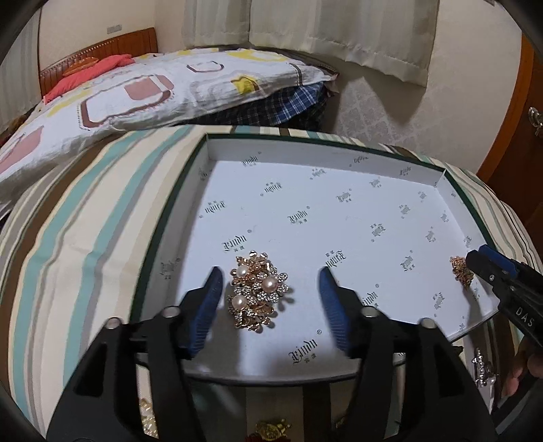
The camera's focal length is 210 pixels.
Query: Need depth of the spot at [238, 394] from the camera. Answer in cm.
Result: Approx. 8.8 cm
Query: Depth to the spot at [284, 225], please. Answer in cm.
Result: Approx. 17.5 cm
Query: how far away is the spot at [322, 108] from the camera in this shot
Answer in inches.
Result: Approx. 33.8 in
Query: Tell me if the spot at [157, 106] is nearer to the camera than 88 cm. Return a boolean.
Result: True
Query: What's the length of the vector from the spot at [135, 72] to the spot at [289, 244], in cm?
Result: Approx. 87.9 cm
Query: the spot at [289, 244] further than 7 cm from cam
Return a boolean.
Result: True
